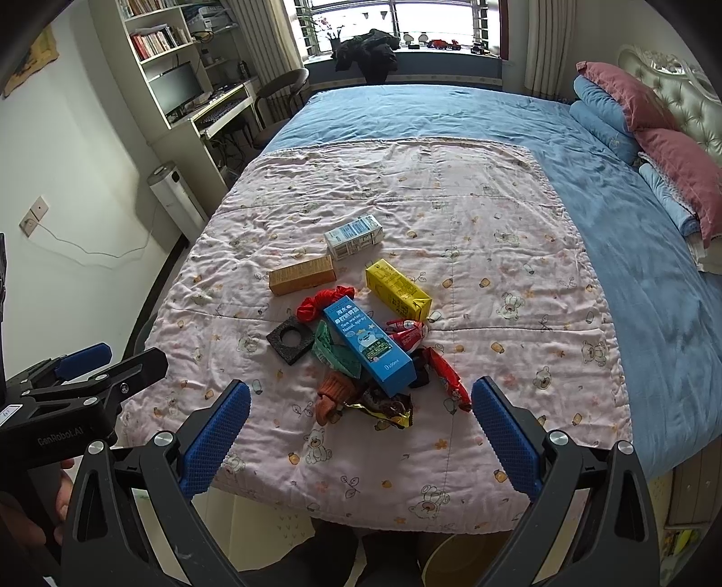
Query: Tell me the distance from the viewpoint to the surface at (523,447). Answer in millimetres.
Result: 74 mm
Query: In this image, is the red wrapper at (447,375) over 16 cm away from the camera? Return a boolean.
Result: true
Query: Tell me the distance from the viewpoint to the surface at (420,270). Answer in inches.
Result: 20.2 in
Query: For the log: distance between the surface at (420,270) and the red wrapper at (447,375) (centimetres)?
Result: 21.9 cm
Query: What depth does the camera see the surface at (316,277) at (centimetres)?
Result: 50.7 cm
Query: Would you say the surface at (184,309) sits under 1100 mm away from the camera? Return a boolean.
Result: true
